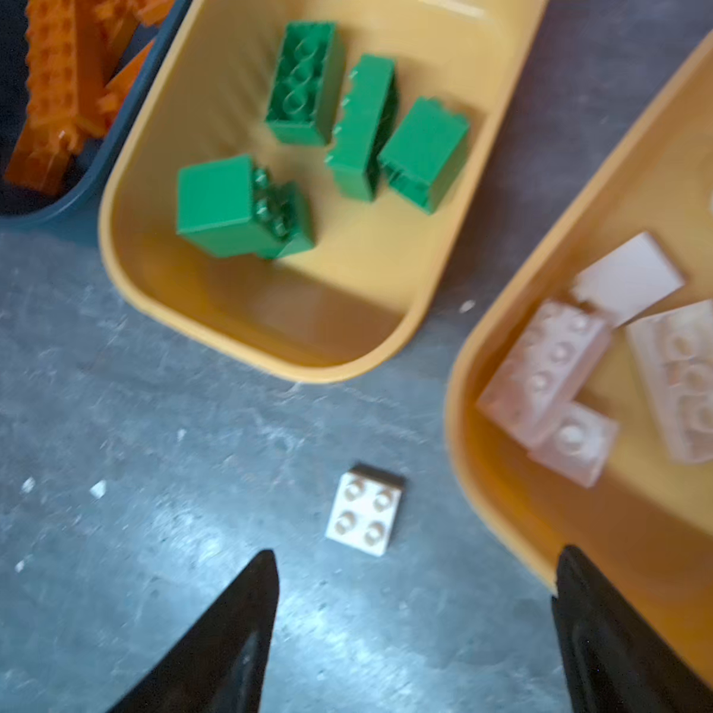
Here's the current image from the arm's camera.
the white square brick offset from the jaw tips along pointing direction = 8.7 centimeters
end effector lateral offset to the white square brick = left by 2.4 centimeters
